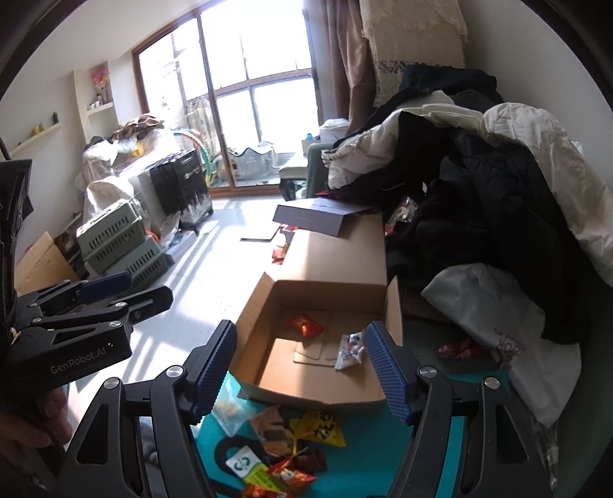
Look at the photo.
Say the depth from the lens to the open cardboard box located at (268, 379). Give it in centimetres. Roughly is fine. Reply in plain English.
In this image, the depth of the open cardboard box located at (268, 379) is roughly 40 centimetres.
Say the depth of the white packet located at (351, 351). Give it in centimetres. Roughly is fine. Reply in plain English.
In this image, the depth of the white packet located at (351, 351) is roughly 39 centimetres.
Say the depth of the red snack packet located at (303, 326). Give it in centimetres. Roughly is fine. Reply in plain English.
In this image, the depth of the red snack packet located at (303, 326) is roughly 47 centimetres.
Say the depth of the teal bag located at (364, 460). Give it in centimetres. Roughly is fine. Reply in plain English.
In this image, the depth of the teal bag located at (364, 460) is roughly 26 centimetres.
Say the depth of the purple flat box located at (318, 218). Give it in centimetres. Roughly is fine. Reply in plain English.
In this image, the depth of the purple flat box located at (318, 218) is roughly 59 centimetres.
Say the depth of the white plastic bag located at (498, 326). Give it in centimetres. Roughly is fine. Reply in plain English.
In this image, the depth of the white plastic bag located at (498, 326) is roughly 32 centimetres.
